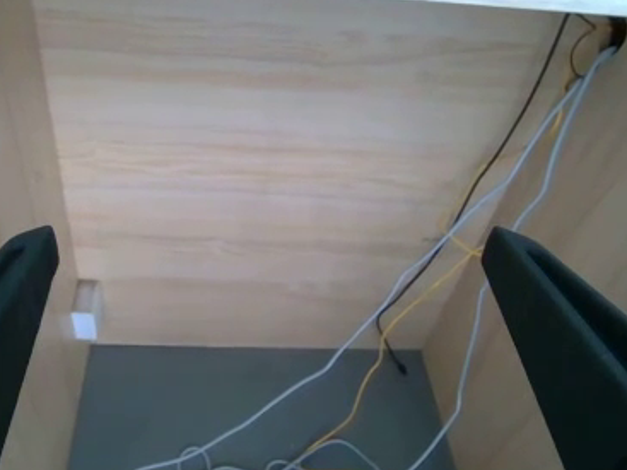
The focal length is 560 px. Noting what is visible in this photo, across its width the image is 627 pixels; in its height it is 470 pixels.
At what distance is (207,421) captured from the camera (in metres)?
1.066

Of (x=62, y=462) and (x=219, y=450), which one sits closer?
(x=62, y=462)

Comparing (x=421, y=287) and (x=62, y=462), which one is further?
(x=421, y=287)

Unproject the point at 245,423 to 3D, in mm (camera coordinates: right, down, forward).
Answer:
(-128, 360, 1078)

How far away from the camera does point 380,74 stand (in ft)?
2.722

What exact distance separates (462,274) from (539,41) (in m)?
0.439

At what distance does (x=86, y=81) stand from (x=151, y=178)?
17.8 cm

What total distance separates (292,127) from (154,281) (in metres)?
0.389

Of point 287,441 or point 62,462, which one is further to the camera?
point 287,441

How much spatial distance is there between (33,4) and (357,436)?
0.898 meters

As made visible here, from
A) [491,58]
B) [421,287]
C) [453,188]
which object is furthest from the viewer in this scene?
[421,287]

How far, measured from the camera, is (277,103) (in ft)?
2.728

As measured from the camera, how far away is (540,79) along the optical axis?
86.4 centimetres

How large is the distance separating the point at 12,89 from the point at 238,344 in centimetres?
70.8

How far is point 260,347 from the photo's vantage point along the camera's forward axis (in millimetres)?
1195

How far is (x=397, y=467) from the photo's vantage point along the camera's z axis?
1086 millimetres

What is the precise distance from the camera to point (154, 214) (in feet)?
3.046

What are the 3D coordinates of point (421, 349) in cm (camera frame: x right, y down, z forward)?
(22.7, 24.8, 126.5)

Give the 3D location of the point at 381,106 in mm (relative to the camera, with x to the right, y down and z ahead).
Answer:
(96, -180, 864)

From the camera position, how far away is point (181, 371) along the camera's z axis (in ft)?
3.685

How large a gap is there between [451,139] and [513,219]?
179 millimetres

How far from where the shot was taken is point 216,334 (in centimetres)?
115.3

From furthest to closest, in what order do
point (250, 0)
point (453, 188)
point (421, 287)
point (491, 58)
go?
point (421, 287)
point (453, 188)
point (491, 58)
point (250, 0)
